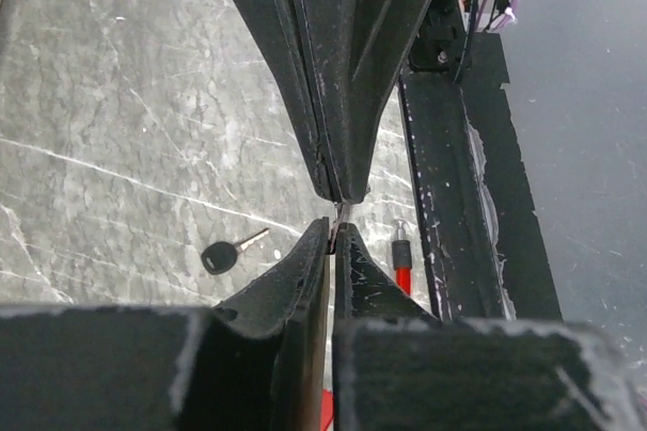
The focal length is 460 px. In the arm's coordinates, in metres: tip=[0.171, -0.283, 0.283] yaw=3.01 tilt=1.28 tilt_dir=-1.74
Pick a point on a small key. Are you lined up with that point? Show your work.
Small key: pixel (221, 254)
Spot straight below the gripper: (306, 314)
Offset right in the image ≈ -0.076 m
Offset up in the image ≈ 0.048 m
Image right, in the arm's axes = (cos(yaw), sin(yaw)) = (cos(3.01), sin(3.01)) = (-0.991, 0.131)
Image up, in the arm's axes = (-sin(yaw), cos(yaw)) = (-0.131, -0.991)
Move = offset right × image right + offset up × image up = -0.076 × (-0.991, 0.131) + 0.048 × (-0.131, -0.991) = (0.069, -0.058) m
New position = tip + move = (0.171, -0.283) + (0.069, -0.058) = (0.240, -0.341) m
Length of the move = √(0.069² + (-0.058)²) = 0.090 m
Lined up (within 0.02 m)? 0.090 ≥ 0.02, so no
